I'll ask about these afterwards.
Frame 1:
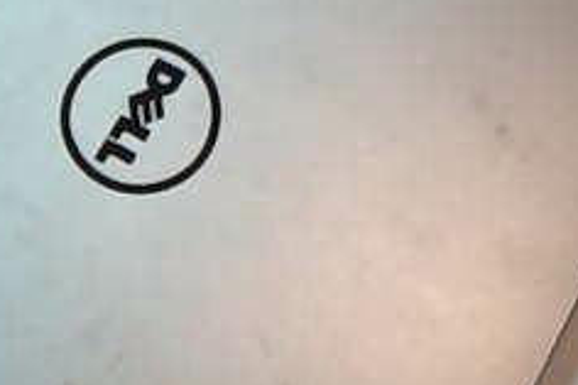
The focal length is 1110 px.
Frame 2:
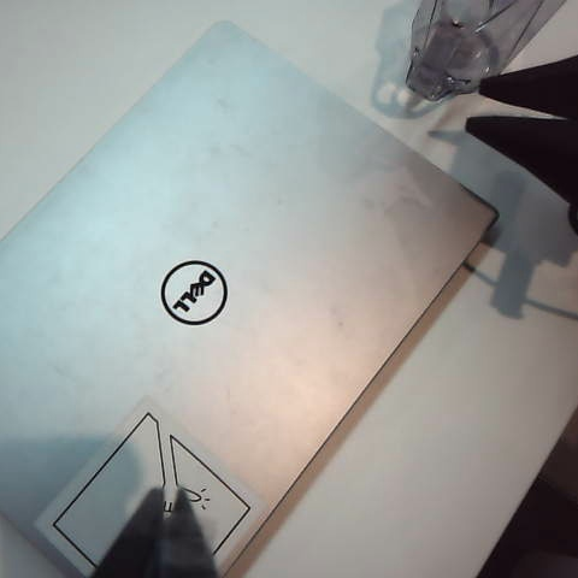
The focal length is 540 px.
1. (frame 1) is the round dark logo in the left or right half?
Left.
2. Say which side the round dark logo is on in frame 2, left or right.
Left.
